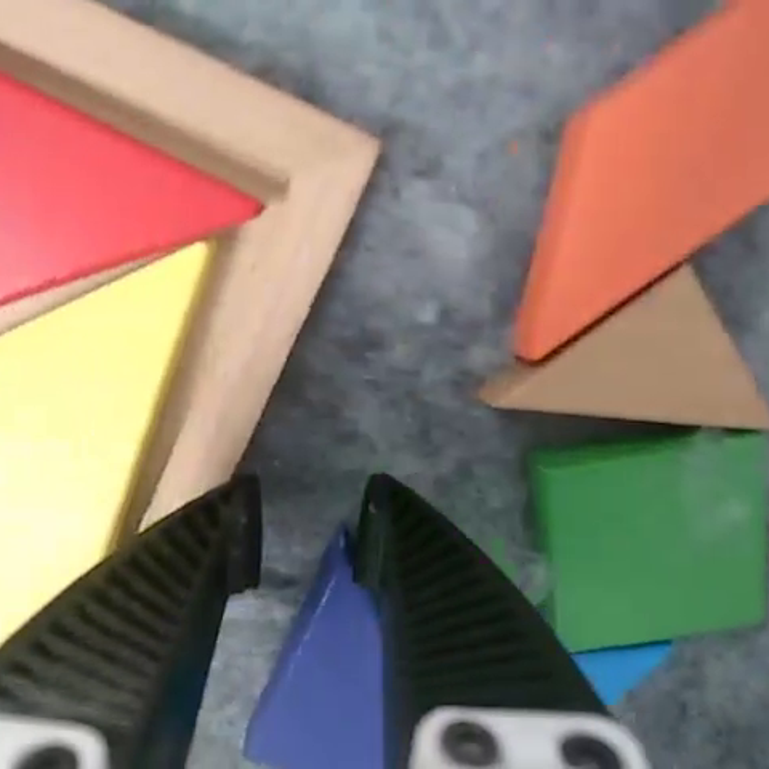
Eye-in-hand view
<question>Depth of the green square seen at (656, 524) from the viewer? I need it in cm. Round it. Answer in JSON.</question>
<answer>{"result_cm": 12}</answer>
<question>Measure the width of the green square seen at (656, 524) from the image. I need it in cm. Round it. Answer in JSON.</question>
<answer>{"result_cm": 4}</answer>
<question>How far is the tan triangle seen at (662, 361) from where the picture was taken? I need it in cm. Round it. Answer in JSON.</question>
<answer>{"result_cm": 11}</answer>
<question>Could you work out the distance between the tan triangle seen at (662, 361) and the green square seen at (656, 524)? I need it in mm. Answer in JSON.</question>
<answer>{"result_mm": 28}</answer>
